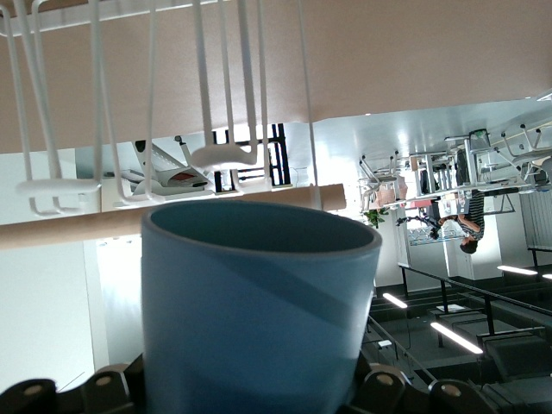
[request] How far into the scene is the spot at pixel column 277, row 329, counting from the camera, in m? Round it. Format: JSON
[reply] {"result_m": 0.08}
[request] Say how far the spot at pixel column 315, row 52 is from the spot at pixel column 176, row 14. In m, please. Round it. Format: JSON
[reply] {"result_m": 0.15}
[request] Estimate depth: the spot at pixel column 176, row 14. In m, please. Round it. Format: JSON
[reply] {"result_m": 0.27}
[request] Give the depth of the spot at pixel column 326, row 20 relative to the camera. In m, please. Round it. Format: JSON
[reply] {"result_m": 0.30}
